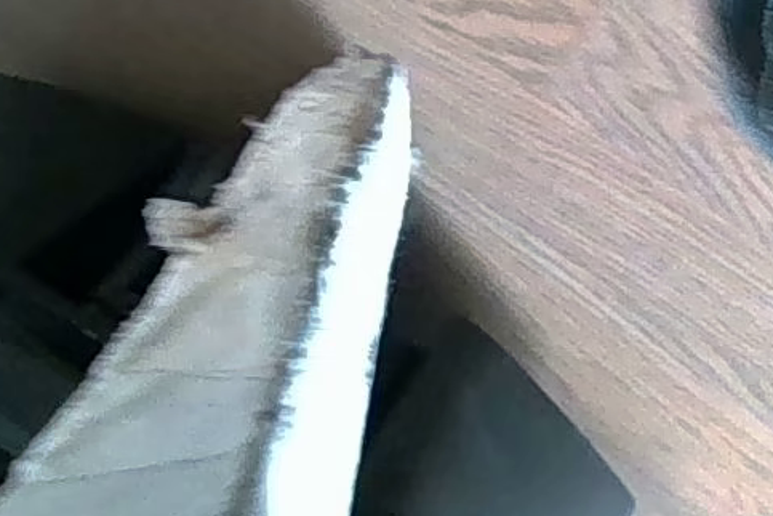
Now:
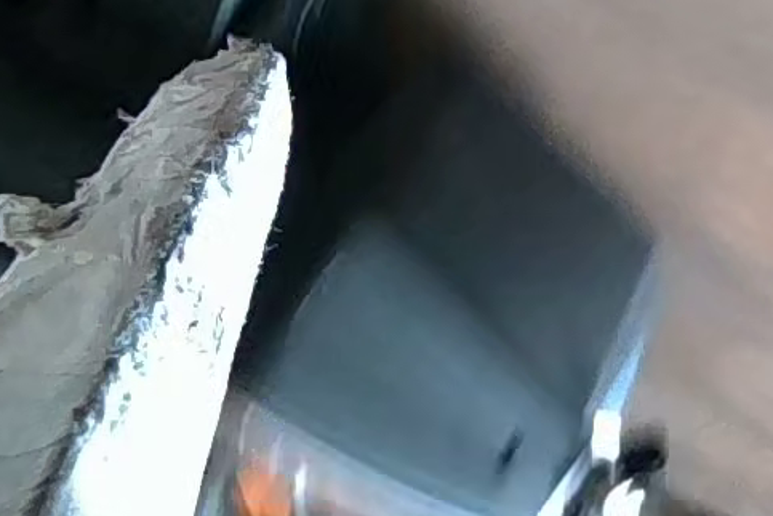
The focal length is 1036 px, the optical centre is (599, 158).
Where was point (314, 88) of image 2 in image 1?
hidden
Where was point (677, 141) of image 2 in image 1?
[658, 414]
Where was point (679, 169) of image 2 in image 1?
[655, 436]
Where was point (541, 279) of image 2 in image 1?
out of view
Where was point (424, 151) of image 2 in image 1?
[438, 432]
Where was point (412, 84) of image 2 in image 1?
[426, 356]
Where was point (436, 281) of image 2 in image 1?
out of view
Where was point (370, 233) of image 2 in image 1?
out of view
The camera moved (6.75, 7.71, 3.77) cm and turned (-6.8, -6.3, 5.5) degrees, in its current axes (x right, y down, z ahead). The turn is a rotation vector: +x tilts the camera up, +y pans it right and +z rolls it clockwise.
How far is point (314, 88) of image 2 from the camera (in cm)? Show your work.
In image 1: hidden, so can't triangulate
Depth by eye ≈ 46.9 cm
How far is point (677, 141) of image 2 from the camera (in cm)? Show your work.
In image 1: (658, 414)
Lens distortion: small
Corrected for the turn = (658, 414) rotated by (6.8, 6.3, -5.5) degrees = (789, 277)
Disparity in y = 277 - 141 = 136 px
Pixels from centre = 277 - 158 = 119 px
Depth = (focal length · move down - pixels from centre · move ahead) / disparity = (1036 · 7.71 - 119 · 3.77) / 136 = (7987.56 - 448.63) / 136 = 7538.93 / 136 = 55.4 cm
